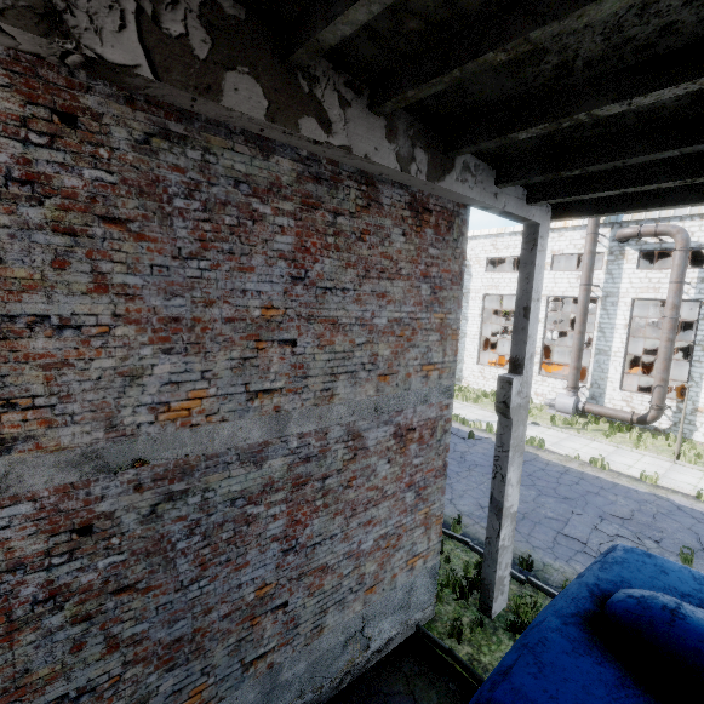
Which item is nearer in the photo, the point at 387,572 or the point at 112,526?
the point at 112,526

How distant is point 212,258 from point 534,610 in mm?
8530

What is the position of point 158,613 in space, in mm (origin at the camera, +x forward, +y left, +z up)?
(4108, 2025, -2735)

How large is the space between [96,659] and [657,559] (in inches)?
219

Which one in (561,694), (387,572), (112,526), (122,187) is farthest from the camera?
(387,572)

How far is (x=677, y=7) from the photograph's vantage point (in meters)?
2.72

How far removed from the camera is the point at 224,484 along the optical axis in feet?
14.4

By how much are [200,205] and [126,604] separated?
4.01 metres

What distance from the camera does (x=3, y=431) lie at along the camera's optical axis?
3.10 m

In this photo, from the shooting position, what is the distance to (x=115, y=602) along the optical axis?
383cm

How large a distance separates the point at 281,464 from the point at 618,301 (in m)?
23.1

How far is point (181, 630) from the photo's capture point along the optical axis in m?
4.30

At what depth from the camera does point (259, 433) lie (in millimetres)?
4588

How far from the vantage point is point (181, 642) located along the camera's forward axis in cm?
432

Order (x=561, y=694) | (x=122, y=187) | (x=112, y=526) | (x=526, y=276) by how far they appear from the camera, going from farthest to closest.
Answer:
(x=526, y=276) > (x=112, y=526) > (x=122, y=187) > (x=561, y=694)

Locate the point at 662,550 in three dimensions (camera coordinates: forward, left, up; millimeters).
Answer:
(10115, -8141, -5197)

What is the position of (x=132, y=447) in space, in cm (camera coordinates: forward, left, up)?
(372, 208, -91)

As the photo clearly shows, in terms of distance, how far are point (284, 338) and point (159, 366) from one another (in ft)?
4.55

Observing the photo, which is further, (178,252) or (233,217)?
(233,217)

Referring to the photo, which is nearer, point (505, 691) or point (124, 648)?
point (505, 691)

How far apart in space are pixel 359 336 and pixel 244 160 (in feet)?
8.35

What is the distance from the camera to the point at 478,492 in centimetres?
1277

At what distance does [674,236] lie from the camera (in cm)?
1839
